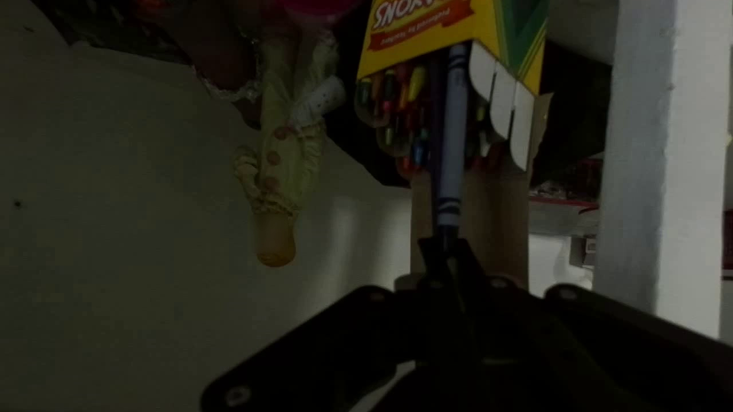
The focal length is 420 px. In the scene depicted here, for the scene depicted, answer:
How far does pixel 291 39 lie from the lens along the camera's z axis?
31.6 cm

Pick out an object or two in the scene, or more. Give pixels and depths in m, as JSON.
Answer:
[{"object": "yellow-and-green crayon box", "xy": [436, 31], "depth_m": 0.185}, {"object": "blue-grey crayon", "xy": [453, 131], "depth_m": 0.174}, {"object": "doll", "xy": [282, 154], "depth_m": 0.301}]

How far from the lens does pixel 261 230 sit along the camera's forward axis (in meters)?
0.306

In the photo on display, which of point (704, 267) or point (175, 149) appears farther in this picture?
point (175, 149)

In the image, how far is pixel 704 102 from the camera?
0.603 feet

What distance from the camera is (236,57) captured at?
31.7 centimetres

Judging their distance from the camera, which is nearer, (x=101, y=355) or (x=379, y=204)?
(x=101, y=355)

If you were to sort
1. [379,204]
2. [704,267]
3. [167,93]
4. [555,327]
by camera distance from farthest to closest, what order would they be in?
[379,204]
[167,93]
[704,267]
[555,327]

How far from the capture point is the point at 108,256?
1.449 feet

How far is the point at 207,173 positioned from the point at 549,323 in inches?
17.90

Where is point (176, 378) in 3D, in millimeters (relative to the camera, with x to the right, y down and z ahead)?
(-211, 185, 459)

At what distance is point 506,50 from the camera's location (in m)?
0.184

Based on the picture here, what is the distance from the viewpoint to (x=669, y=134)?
0.172 metres

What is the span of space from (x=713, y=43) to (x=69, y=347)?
0.557m

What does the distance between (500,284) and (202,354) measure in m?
0.436

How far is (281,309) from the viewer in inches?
20.33

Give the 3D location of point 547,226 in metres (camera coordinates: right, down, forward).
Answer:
(0.267, 0.026, 0.632)

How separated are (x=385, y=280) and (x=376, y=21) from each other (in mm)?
423
